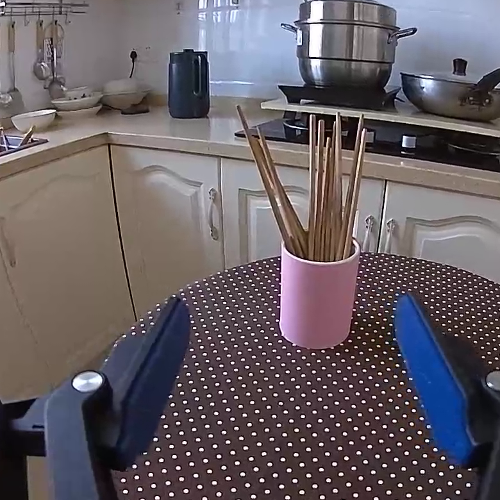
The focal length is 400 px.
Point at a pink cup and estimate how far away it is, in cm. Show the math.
Location: (320, 294)
Endpoints: (279, 294), (355, 296)
Apparent size = √((355 - 279)² + (296 - 294)²) = 76 px
True size ≈ 7.9 cm
Distance = focal length · true size / apparent size = 400 · 7.9 / 76 = 41.6 cm
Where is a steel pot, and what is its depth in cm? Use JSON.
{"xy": [347, 43], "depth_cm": 94.0}
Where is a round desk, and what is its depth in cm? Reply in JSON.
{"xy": [327, 447], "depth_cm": 28.8}
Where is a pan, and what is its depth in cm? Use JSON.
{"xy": [458, 91], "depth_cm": 83.0}
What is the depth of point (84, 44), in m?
1.470
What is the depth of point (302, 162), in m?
0.869
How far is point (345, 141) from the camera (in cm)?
95.2
